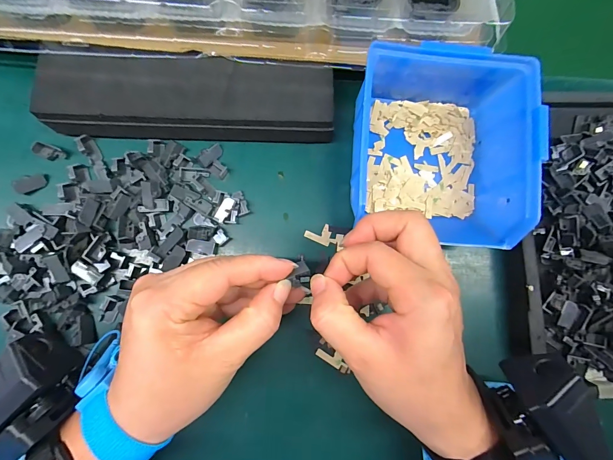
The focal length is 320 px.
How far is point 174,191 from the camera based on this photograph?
252 mm

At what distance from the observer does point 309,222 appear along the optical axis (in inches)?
10.42

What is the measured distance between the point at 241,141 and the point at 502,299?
0.843 ft

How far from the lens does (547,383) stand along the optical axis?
15.4 centimetres

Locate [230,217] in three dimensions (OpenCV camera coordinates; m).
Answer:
(-0.060, -0.010, 0.250)

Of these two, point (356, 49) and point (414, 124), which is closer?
point (356, 49)

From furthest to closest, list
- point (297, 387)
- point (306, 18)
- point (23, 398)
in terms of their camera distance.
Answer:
point (297, 387)
point (306, 18)
point (23, 398)

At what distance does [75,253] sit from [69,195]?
4.9cm

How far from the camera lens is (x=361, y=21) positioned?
22.6 centimetres

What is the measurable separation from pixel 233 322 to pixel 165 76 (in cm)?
19.3

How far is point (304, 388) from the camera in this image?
25.3 centimetres

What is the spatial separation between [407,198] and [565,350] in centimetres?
17.3

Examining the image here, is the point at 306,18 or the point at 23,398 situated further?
the point at 306,18

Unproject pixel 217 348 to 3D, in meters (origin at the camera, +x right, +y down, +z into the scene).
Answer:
(-0.045, 0.060, 0.160)

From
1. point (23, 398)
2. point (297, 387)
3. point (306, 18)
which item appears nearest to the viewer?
point (23, 398)

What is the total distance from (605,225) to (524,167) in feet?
0.285

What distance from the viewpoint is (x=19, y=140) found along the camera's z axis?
25.3 cm

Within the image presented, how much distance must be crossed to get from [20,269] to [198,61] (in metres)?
0.203

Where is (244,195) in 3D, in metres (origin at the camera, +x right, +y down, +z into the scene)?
(-0.052, -0.029, 0.265)

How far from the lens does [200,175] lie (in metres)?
0.261

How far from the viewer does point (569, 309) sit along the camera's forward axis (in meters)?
0.249

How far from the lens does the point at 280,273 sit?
0.178 metres

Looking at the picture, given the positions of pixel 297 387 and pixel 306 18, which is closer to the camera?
pixel 306 18
